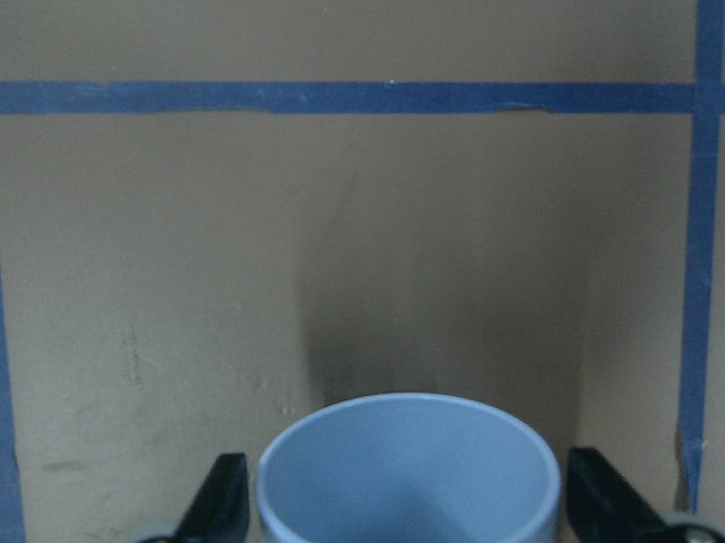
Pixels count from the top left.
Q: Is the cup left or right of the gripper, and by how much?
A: left: 0.6 centimeters
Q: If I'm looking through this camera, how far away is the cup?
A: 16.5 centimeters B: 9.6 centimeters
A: A
